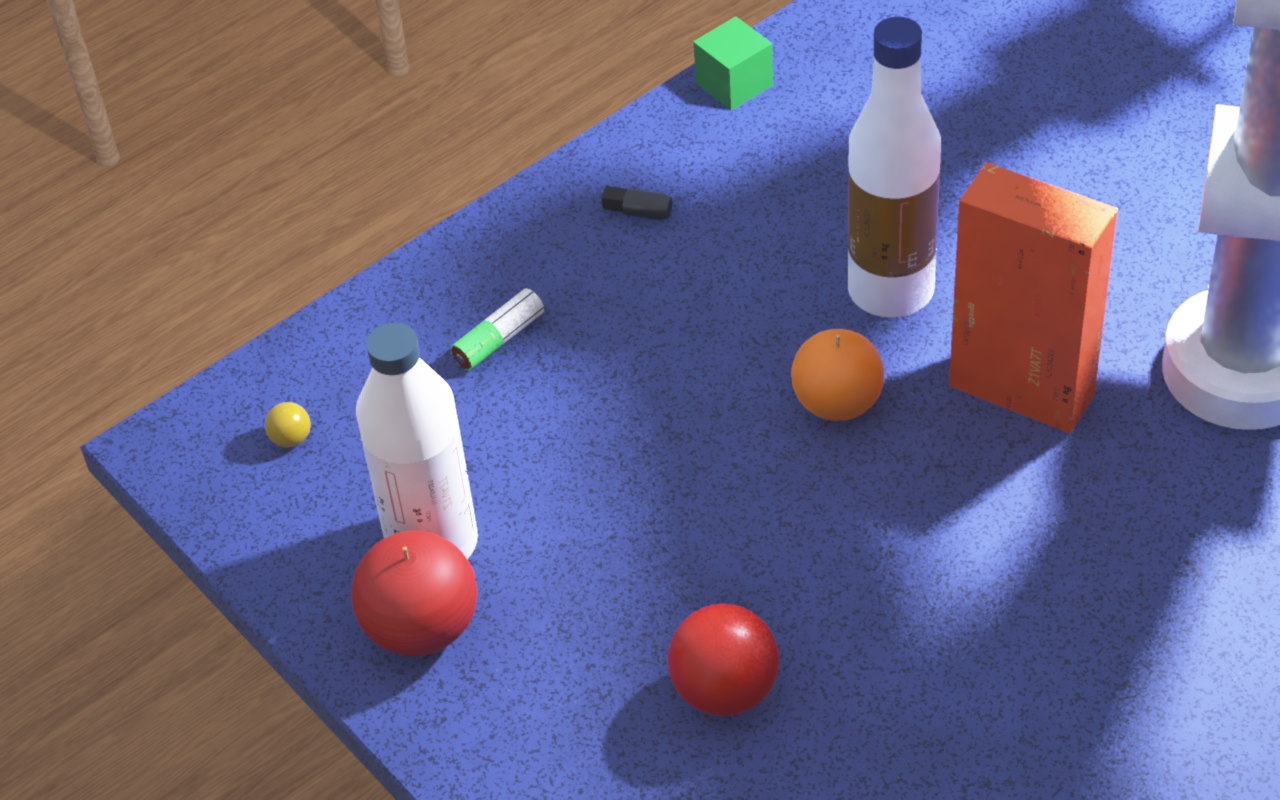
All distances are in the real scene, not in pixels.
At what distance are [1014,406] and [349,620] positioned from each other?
45.7 cm

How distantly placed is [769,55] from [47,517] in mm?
1200

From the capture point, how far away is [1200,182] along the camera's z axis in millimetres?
1765

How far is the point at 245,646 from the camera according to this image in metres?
2.568

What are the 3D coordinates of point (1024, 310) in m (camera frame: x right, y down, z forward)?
(0.243, -0.056, 1.561)

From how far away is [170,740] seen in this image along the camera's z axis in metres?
2.497

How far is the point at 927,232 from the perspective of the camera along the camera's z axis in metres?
1.648

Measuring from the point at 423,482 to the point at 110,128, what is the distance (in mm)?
1644

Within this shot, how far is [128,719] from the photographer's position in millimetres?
2517

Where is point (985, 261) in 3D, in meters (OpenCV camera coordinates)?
(0.216, -0.087, 1.548)

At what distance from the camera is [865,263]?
5.474 feet

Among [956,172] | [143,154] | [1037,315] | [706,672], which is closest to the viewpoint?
[706,672]

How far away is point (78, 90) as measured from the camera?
9.703 ft

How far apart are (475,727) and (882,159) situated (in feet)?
1.462

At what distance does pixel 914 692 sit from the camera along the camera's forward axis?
1.499m

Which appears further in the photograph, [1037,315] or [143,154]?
[143,154]

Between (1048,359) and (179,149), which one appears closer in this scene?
(1048,359)
